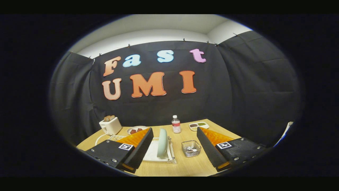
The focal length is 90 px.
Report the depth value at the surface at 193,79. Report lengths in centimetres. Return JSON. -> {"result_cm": 81.8}
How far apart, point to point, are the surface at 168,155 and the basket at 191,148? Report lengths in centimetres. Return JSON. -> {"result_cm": 14.1}
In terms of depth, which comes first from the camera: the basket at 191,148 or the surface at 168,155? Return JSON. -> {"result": "surface at 168,155"}
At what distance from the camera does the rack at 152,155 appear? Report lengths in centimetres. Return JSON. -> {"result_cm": 35.5}
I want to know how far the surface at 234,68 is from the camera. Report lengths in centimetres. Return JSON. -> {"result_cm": 71.1}
